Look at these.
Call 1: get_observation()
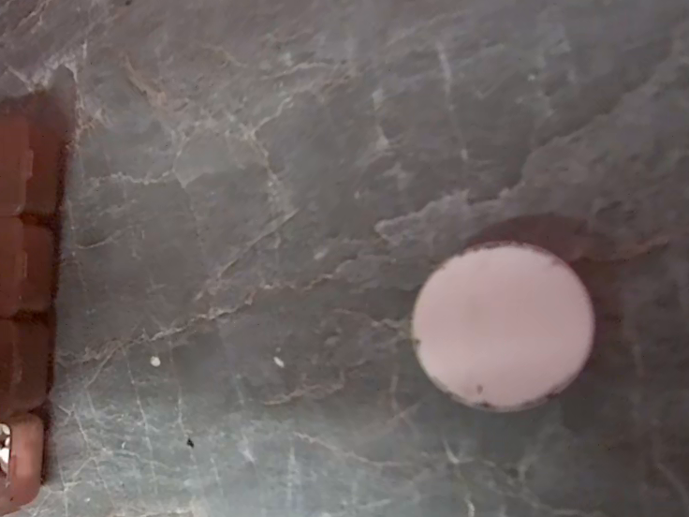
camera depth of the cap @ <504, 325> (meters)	0.14
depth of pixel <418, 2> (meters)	0.17
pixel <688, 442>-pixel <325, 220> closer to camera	pixel <688, 442>
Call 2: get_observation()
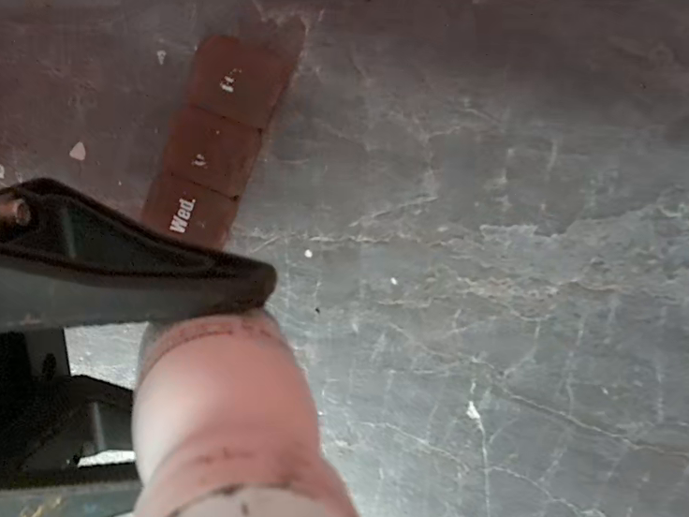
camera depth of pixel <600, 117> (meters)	0.30
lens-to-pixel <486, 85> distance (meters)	0.30
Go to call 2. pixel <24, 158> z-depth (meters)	0.31
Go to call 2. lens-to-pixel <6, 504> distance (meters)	0.12
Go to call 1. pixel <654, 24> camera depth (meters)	0.15
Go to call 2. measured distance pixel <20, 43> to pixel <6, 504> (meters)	0.26
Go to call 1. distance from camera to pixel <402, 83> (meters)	0.17
